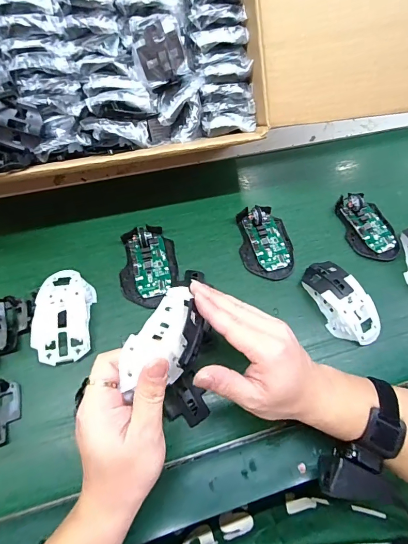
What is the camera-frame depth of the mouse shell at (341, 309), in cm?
45.8
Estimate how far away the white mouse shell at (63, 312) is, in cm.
42.5
